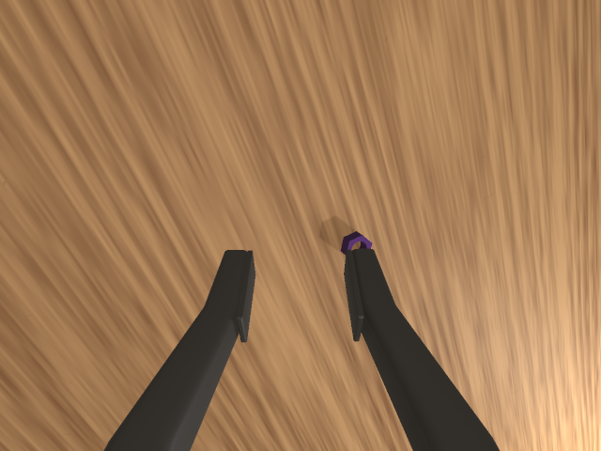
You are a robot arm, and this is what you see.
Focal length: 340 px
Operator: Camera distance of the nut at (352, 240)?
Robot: 0.243 m
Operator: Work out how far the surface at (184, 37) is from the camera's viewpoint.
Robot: 0.186 m
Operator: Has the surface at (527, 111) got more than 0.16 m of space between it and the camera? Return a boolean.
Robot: true
